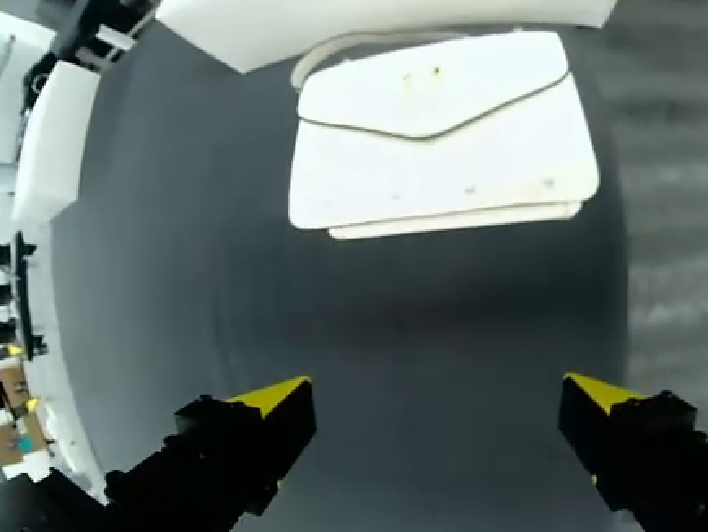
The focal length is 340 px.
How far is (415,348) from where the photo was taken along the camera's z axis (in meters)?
0.27

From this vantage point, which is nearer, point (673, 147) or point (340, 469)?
point (673, 147)

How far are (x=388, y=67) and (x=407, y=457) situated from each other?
0.31 meters

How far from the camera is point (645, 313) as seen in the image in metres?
0.19

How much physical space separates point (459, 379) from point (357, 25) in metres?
0.32

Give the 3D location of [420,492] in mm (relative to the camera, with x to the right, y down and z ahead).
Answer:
(49, 210, 266)

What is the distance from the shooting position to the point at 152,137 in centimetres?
42.9

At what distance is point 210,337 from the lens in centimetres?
36.6

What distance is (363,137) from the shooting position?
8.38 inches

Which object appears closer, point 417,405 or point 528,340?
point 528,340

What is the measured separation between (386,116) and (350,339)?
179 mm

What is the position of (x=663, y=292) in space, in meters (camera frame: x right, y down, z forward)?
(0.225, 0.023, 0.179)

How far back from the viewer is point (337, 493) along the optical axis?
30.5 centimetres

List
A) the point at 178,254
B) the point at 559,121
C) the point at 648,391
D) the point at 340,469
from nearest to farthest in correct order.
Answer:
the point at 559,121 < the point at 648,391 < the point at 340,469 < the point at 178,254

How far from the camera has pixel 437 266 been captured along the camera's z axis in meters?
0.26

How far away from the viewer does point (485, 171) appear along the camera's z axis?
0.18 meters

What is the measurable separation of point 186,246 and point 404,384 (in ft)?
0.96

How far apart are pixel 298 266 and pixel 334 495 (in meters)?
0.24

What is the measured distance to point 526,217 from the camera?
0.22 m

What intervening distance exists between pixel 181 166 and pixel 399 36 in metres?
0.30

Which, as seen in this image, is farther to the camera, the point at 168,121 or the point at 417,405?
the point at 168,121

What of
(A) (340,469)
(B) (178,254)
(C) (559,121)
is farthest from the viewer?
(B) (178,254)

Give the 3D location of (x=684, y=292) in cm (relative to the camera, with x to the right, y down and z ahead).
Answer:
(24.4, 2.4, 17.0)
